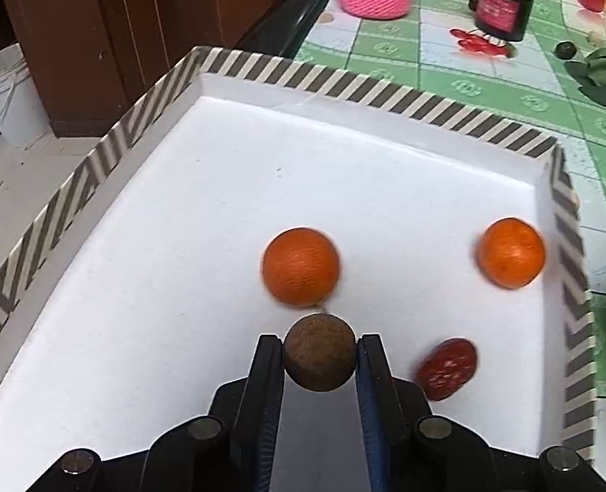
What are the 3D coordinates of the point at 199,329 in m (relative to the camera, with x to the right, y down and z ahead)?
(-0.042, 0.034, 0.166)

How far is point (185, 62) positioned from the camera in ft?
0.724

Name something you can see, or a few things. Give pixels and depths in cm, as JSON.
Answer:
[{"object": "white tray", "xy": [174, 173], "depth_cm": 21.4}, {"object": "red date", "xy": [445, 368], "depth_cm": 14.5}, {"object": "small brown round fruit", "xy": [320, 353], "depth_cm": 10.9}]

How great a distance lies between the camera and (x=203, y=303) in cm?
17.2

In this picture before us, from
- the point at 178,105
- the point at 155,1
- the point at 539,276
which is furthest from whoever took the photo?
the point at 155,1

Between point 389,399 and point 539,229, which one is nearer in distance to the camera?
point 389,399

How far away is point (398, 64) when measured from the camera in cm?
31.7

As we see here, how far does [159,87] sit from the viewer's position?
20.6cm

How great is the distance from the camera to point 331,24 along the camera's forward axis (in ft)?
1.194

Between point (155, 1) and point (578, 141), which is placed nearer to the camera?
point (578, 141)

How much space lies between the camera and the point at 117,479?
6.8 centimetres

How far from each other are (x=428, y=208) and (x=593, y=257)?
104 mm

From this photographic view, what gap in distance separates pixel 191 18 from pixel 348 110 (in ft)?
4.116

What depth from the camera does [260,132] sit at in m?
0.238

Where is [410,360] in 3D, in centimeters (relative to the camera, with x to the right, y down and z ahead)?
(4.2, 4.6, 16.1)

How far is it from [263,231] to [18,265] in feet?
0.364

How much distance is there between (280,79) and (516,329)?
0.184 metres

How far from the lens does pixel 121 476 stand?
0.069 meters
